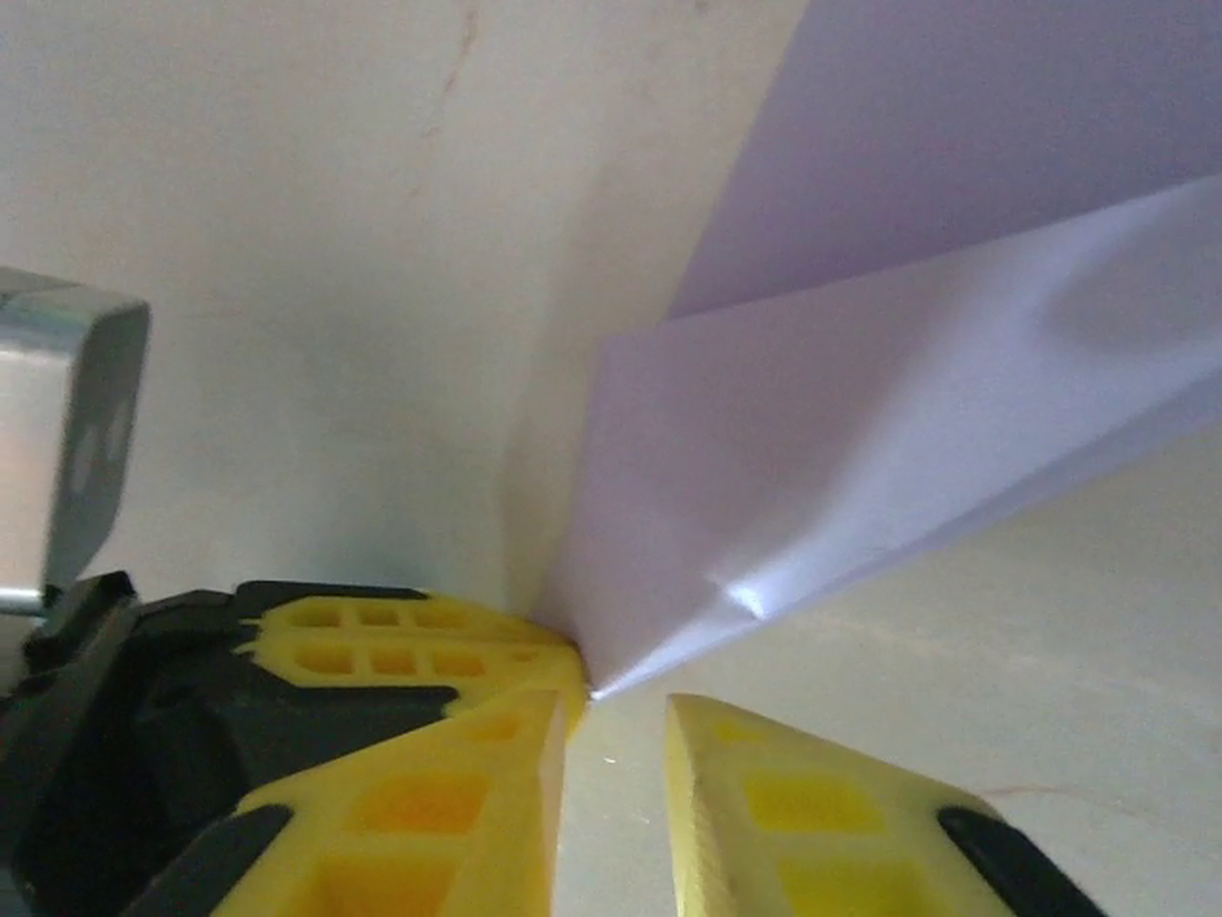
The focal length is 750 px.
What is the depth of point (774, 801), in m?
0.07
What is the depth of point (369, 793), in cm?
6.7
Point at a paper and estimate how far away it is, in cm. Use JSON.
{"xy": [787, 444], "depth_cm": 12.2}
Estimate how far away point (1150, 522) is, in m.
0.10
